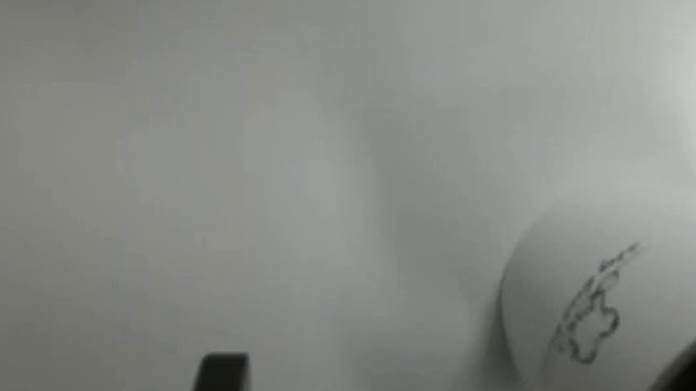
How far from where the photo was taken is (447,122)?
26.2cm

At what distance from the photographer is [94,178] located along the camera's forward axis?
26.0cm

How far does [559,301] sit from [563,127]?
0.07 metres

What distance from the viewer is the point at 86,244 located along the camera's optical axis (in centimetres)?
26.3

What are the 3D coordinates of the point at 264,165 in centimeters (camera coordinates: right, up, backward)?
(-2.2, 0.8, -26.2)

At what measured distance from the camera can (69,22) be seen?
253 millimetres

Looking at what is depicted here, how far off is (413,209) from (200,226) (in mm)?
58

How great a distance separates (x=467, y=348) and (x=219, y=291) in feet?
0.23

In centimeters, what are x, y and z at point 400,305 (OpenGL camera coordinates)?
(1.4, -3.1, -27.0)

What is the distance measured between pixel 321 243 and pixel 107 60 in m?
0.07

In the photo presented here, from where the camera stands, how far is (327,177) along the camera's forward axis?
10.36 inches

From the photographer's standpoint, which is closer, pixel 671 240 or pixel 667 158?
pixel 671 240

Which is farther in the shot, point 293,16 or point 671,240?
point 293,16

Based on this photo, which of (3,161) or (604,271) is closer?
(604,271)

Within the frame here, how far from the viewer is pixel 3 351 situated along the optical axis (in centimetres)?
26.8

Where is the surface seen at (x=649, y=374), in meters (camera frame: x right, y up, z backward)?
(0.048, -0.029, -0.156)

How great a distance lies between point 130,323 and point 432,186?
0.297 ft

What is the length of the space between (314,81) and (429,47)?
0.102 feet

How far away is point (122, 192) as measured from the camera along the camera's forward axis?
0.26 metres

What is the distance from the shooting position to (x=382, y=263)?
10.55 inches

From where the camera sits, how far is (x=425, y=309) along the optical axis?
27.1 centimetres
